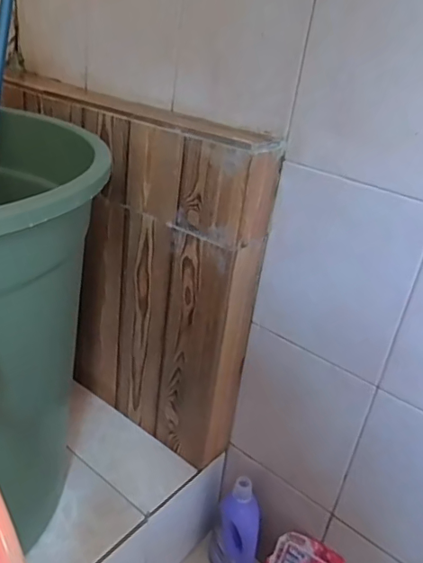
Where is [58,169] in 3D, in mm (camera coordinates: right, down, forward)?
(-196, -144, 643)

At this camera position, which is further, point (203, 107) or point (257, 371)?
point (257, 371)

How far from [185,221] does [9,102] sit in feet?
1.308

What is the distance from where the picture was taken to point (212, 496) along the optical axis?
91.2cm

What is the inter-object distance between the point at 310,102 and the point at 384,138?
10.0 cm

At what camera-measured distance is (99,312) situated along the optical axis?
87.2cm

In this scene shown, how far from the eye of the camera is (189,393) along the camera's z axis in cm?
79.4

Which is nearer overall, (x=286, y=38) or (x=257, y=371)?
(x=286, y=38)

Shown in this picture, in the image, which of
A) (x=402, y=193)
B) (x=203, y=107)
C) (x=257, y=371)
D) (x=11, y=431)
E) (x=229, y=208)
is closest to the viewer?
(x=11, y=431)

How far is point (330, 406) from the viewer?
2.418 ft

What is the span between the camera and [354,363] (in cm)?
68.9

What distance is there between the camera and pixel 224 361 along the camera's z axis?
75.5cm

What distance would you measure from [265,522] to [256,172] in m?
0.589

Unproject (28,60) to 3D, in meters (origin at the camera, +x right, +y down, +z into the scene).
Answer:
(-0.340, -0.409, 0.921)

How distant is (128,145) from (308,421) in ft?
1.578

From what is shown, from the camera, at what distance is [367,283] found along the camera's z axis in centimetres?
64.6

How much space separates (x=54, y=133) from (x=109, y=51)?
0.783 ft

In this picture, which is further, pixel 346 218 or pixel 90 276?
pixel 90 276

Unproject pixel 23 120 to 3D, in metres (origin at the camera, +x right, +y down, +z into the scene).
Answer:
(-0.253, -0.217, 0.672)

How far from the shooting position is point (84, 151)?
1.975 ft

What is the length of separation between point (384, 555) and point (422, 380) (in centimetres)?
29.2

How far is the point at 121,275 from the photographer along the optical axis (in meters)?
0.810

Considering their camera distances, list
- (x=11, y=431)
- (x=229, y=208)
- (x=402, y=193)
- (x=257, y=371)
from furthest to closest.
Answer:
1. (x=257, y=371)
2. (x=229, y=208)
3. (x=402, y=193)
4. (x=11, y=431)
